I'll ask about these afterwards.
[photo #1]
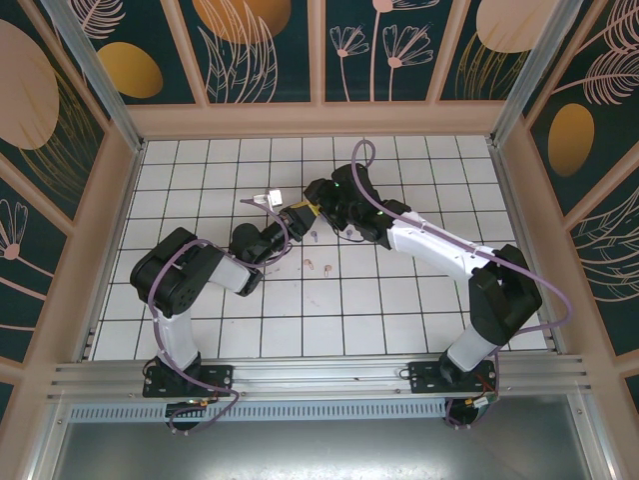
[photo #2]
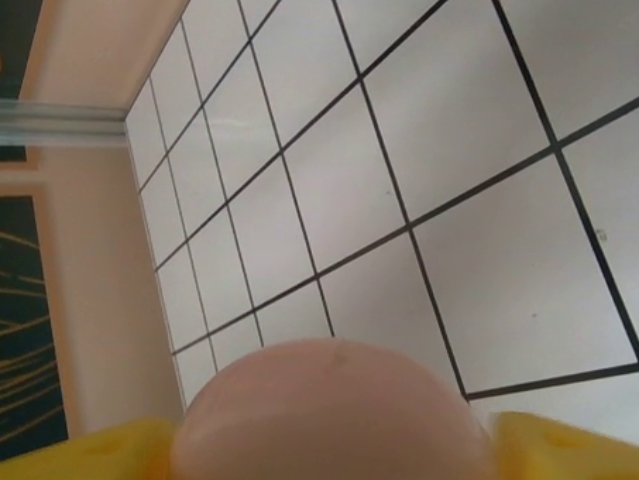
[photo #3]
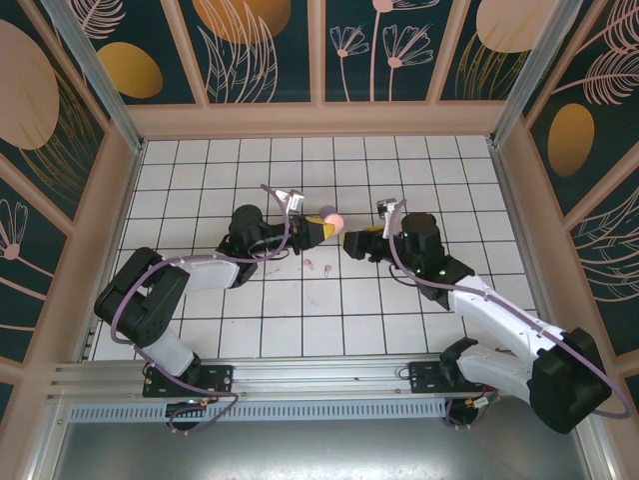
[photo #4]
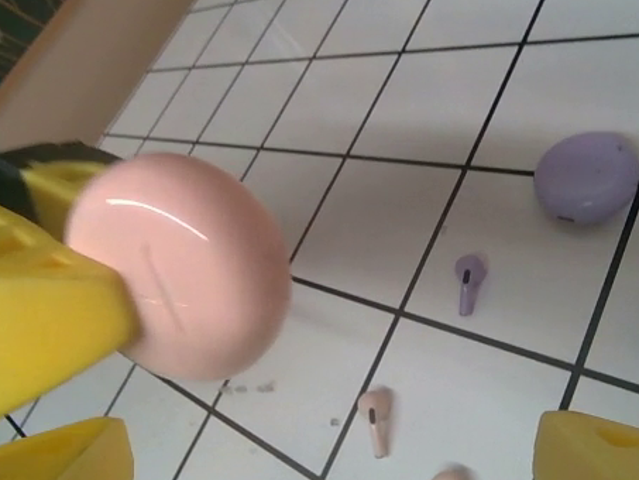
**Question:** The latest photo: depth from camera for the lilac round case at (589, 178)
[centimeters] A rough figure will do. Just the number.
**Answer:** 27

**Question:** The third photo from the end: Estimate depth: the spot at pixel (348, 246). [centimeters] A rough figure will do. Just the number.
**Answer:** 37

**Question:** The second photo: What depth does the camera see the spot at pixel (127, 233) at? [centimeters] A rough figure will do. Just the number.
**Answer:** 72

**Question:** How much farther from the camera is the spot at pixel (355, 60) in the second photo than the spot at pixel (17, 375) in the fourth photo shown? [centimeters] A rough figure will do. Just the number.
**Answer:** 24

